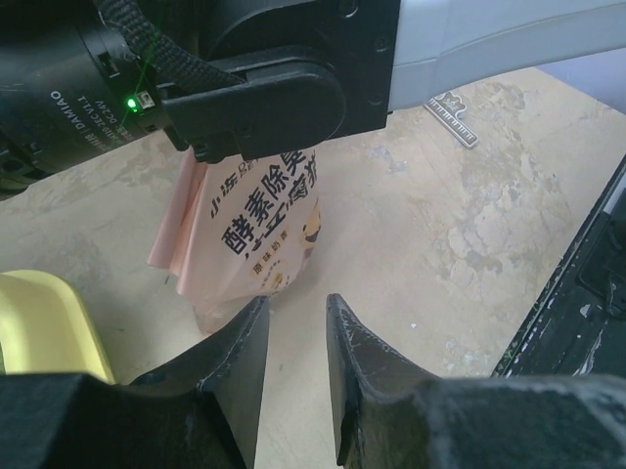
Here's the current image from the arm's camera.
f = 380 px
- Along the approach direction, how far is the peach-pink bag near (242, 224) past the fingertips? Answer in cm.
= 11.0
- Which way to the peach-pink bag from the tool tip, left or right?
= left
